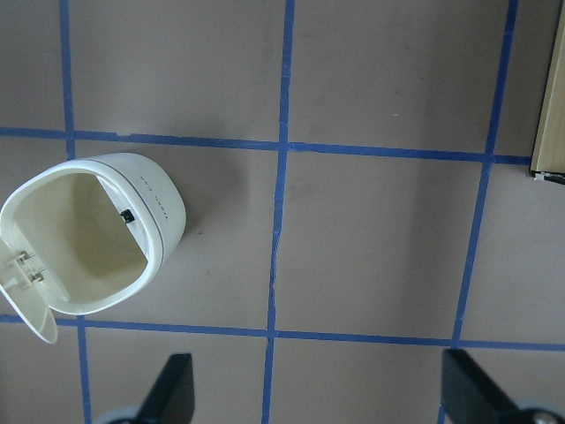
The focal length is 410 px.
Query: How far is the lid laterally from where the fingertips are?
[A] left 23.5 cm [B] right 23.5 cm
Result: A
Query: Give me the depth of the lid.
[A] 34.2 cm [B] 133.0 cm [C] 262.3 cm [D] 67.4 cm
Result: A
